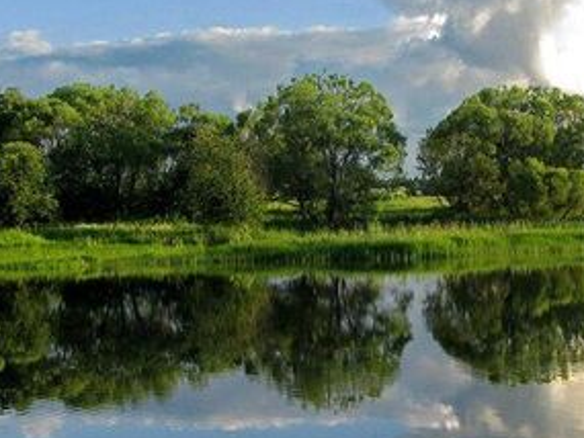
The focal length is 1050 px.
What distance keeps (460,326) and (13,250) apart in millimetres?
34003

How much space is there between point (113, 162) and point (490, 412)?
6340 cm

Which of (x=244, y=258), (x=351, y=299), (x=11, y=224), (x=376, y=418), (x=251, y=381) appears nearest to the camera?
(x=376, y=418)

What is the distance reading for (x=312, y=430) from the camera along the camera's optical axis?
1681cm

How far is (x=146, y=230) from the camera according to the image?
202ft

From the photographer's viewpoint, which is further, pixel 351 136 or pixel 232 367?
pixel 351 136

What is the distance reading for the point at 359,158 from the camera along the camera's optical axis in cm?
7372

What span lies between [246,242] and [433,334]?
28757 mm

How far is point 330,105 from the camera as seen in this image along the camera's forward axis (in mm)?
72954

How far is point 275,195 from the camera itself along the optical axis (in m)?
74.9

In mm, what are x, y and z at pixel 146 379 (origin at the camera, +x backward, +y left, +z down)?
(-22376, 2994, 3344)

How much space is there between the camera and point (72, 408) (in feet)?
64.8

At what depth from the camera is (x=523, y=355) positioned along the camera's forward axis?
2297 cm

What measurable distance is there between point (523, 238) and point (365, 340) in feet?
97.8

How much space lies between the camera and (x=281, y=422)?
689 inches

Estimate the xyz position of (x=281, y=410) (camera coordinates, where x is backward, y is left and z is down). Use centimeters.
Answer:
(-1847, 17, 334)

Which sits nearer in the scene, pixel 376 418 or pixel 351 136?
pixel 376 418

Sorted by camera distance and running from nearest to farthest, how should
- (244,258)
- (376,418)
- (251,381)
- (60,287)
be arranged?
(376,418)
(251,381)
(60,287)
(244,258)

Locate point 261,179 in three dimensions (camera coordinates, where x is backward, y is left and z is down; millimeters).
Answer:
(-67478, 1915, -2538)

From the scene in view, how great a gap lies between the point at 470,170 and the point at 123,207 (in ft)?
82.6

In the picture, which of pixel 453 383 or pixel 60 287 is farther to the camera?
pixel 60 287

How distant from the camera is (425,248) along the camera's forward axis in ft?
176

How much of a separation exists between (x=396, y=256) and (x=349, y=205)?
2005 centimetres
